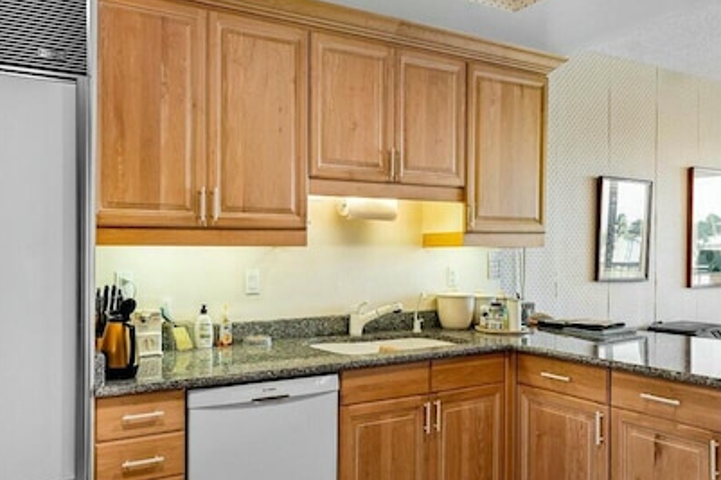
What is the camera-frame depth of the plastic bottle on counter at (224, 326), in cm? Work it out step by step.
Edges: (225, 304), (225, 347)
Real size across the view ≈ 18.7 cm
Size in the image = 347 − 304 = 43 px
Focal length ≈ 600 px
Depth = focal length × real size ÷ size in the image = 600 × 18.7 ÷ 43 = 260.9 cm
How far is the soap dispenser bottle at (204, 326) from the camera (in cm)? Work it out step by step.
Edges: (204, 303), (204, 349)
Real size across the view ≈ 19.5 cm
Size in the image = 349 − 303 = 46 px
Depth = focal length × real size ÷ size in the image = 600 × 19.5 ÷ 46 = 254.3 cm
